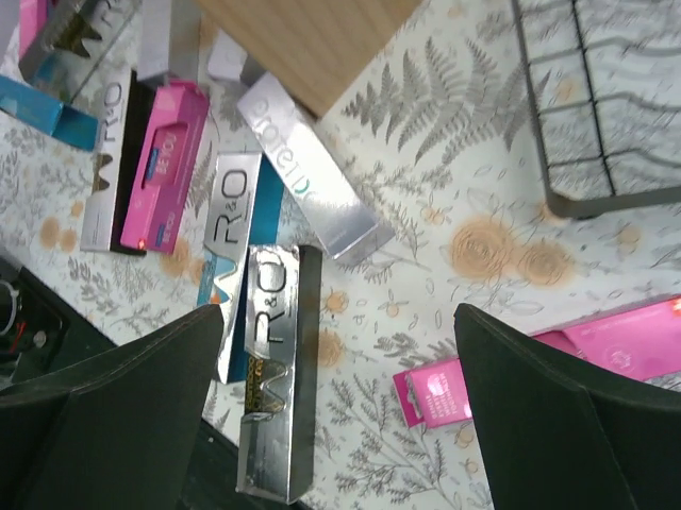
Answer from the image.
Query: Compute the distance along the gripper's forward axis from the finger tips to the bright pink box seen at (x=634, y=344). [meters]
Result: 0.027 m
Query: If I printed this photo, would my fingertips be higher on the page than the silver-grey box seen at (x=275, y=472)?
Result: yes
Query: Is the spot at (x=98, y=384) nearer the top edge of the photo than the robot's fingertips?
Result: no
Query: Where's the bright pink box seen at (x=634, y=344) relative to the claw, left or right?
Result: right
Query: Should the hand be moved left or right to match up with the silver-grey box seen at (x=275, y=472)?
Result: left
